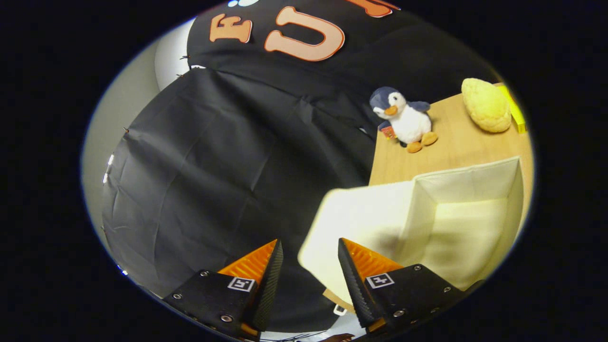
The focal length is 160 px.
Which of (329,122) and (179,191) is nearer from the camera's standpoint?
(179,191)

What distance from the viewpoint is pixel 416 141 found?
0.366 m

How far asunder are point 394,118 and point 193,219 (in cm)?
87.1

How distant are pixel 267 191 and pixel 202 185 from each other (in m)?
0.315

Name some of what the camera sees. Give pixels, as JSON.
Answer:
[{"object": "worktop", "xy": [456, 147]}, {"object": "cream storage box", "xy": [360, 213]}]

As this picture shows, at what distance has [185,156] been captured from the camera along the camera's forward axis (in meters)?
0.579

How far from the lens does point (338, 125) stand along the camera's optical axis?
0.829 metres

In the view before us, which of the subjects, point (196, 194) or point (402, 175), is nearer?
point (402, 175)

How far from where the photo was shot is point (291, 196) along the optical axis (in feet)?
2.449

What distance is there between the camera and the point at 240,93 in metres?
0.709

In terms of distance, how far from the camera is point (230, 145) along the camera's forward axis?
0.687 meters

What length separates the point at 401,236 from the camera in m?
0.166

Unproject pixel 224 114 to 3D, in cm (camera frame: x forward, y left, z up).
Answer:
(69.7, 45.6, 38.8)

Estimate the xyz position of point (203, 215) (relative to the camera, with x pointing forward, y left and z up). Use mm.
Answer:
(560, 471, -196)

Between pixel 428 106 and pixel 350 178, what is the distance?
2.288 ft

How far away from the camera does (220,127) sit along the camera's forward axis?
68.2cm

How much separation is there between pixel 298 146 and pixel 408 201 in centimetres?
72.7

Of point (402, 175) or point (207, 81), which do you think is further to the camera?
point (207, 81)
